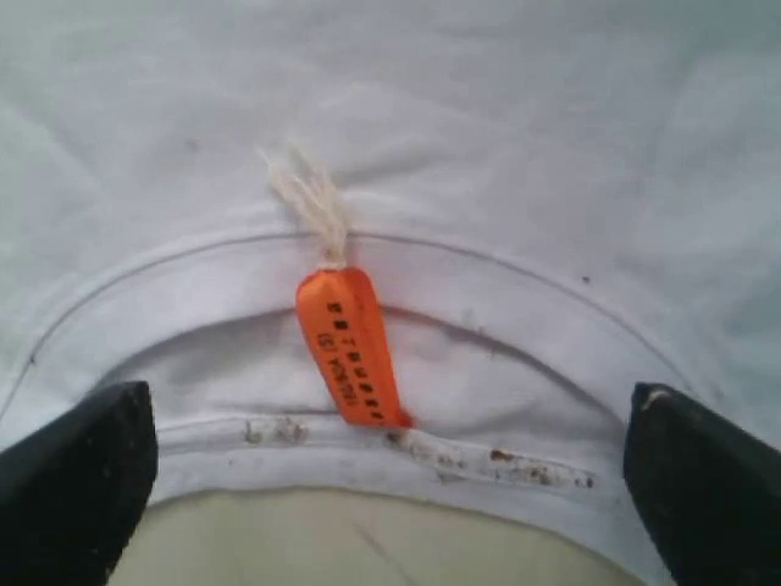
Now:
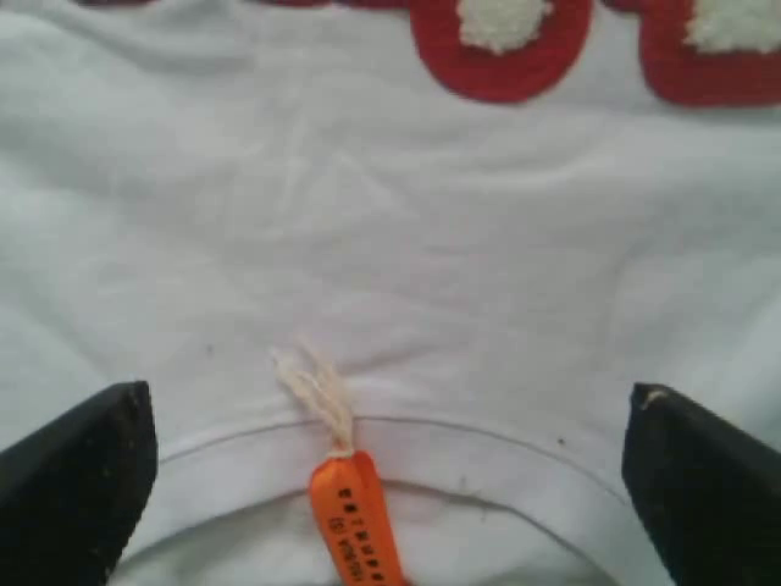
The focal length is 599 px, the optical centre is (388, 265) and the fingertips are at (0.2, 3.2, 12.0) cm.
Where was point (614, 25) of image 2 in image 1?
out of view
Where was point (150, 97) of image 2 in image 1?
out of view
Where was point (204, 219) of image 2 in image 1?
out of view
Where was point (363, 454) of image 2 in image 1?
[359, 273]
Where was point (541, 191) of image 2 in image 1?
out of view
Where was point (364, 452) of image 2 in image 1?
[360, 270]
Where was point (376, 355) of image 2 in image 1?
[378, 163]
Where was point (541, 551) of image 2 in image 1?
[553, 395]
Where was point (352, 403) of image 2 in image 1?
[347, 215]
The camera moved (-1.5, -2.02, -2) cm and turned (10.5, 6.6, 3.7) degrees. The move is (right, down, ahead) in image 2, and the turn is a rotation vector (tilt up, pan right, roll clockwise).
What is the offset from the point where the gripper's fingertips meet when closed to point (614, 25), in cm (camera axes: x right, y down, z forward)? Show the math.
In image 1: out of view, so can't triangulate
Depth ≈ 13.4 cm
Right of the camera = (x − centre x) × depth ÷ focal length = (614 − 388) × 13.4 ÷ 599 = 5.1 cm
Down from the camera = (y − centre y) × depth ÷ focal length = (25 − 265) × 13.4 ÷ 599 = -5.4 cm
Offset = (right, down, depth) − fingertips = (5.1, -5.4, 13.4) − (0.2, 3.2, 12.0) = (4.9, -8.6, 1.4) cm
Would the fingertips close on that exact spot? no
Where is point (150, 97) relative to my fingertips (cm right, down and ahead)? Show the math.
In image 1: out of view, so can't triangulate
Depth ≈ 13.8 cm
Right of the camera = (x − centre x) × depth ÷ focal length = (150 − 388) × 13.8 ÷ 599 = -5.5 cm
Down from the camera = (y − centre y) × depth ÷ focal length = (97 − 265) × 13.8 ÷ 599 = -3.9 cm
Offset = (right, down, depth) − fingertips = (-5.5, -3.9, 13.8) − (0.2, 3.2, 12.0) = (-5.7, -7.1, 1.8) cm
Would the fingertips close on that exact spot? no
